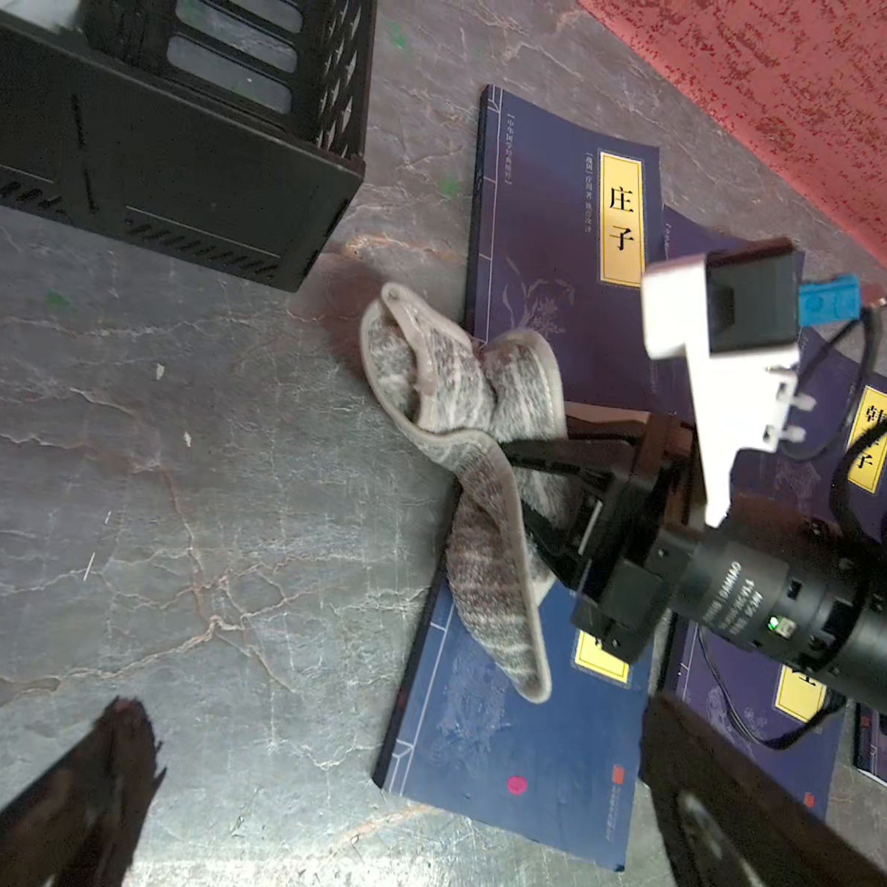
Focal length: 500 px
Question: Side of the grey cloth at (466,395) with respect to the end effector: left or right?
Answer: Right

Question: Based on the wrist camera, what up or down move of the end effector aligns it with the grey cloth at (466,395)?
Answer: 0.4 centimetres up

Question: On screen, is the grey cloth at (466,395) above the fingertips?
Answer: Yes

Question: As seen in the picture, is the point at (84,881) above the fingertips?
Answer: No

